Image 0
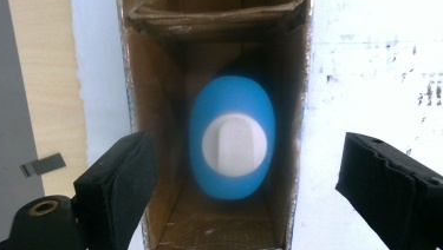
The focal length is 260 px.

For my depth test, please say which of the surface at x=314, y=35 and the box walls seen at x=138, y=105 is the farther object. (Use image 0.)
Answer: The surface at x=314, y=35
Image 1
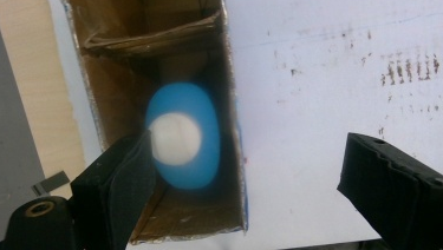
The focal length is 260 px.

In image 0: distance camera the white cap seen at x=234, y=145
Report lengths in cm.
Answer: 12.2 cm
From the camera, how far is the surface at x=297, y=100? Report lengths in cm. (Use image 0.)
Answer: 14.7 cm
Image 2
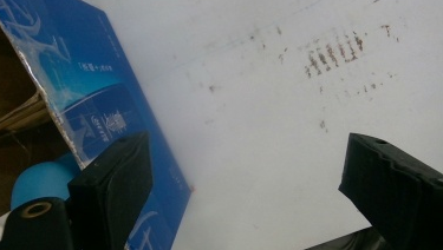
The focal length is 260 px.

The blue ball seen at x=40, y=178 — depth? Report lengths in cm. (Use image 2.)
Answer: 16.6 cm
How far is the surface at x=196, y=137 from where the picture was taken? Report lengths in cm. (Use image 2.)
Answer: 32.3 cm
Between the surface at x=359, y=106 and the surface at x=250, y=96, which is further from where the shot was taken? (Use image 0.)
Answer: The surface at x=359, y=106
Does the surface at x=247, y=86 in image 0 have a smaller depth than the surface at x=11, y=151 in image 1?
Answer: Yep
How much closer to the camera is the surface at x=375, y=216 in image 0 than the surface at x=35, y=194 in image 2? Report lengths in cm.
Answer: 8.4 cm
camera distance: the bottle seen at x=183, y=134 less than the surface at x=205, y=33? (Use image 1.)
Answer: Yep
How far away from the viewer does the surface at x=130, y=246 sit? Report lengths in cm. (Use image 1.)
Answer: 38.4 cm
